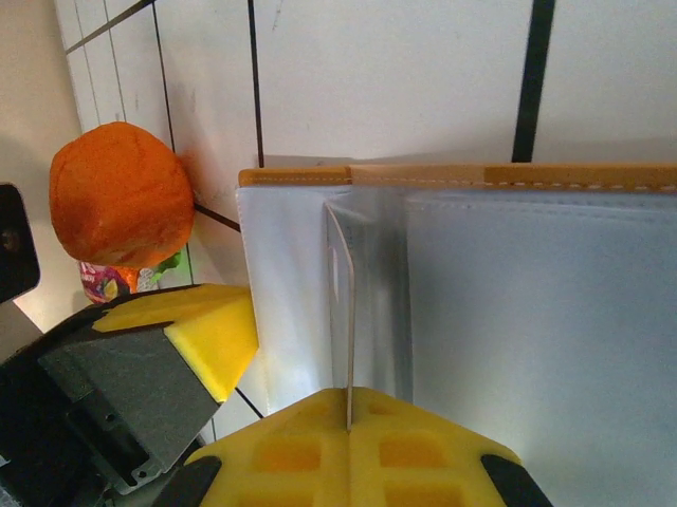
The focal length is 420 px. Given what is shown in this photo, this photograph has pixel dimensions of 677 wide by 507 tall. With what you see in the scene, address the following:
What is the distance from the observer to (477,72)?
0.08 metres

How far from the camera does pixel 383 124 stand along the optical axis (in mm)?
101

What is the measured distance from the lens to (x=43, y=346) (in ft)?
0.48

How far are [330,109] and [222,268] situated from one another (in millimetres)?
119

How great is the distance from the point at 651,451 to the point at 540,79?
0.209ft

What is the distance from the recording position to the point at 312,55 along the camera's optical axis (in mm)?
116

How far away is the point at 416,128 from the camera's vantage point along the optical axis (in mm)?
93

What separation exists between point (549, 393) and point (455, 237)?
0.112 feet

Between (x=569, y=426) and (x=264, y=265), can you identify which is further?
(x=264, y=265)

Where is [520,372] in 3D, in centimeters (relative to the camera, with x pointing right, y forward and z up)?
(3.5, 8.0, -2.2)

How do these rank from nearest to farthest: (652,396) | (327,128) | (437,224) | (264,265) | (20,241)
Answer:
(652,396)
(437,224)
(327,128)
(264,265)
(20,241)

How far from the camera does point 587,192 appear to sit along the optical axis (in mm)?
66

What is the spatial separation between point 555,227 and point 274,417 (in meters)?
0.06

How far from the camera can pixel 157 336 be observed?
0.453 feet

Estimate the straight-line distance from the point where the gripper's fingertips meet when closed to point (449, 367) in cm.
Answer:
2.5

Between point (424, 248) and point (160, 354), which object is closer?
point (424, 248)

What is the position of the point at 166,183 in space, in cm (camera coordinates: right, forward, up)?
(-7.6, 18.5, 3.3)

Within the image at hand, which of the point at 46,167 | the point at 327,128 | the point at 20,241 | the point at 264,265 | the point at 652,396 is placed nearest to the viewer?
the point at 652,396

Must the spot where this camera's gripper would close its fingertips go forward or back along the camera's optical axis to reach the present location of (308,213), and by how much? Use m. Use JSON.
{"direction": "forward", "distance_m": 0.025}

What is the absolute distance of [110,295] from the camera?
0.29m

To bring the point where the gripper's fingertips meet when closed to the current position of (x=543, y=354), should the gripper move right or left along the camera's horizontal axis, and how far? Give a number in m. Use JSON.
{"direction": "right", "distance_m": 0.036}

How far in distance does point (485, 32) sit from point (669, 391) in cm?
6.7

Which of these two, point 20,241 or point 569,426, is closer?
point 569,426

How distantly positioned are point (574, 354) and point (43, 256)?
0.62 metres

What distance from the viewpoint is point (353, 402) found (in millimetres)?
81

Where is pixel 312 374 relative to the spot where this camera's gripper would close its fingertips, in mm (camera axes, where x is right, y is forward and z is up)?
(-10, 43, -4)

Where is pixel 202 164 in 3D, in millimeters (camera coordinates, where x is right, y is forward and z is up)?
(-65, 199, 45)
